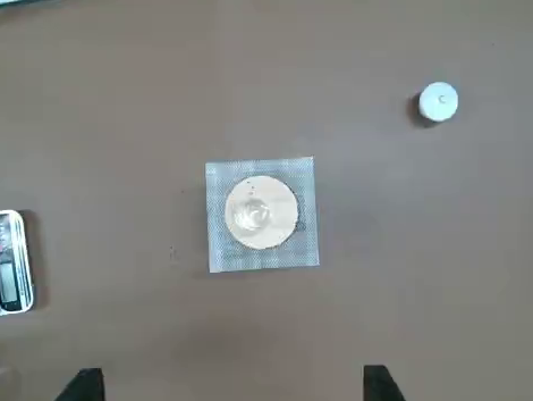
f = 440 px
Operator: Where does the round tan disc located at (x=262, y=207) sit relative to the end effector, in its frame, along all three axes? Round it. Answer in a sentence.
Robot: Head 1 cm right, 2 cm up and 35 cm forward.
